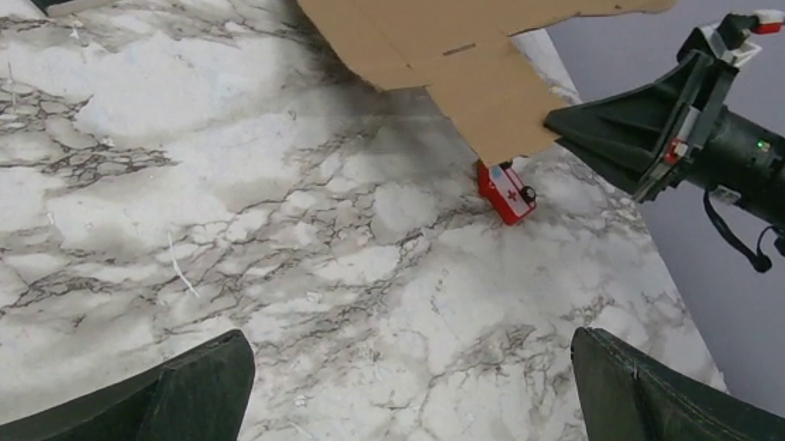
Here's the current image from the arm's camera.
* **jaw tips to the plain brown cardboard box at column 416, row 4 forward along the approach axis:** 380 millimetres.
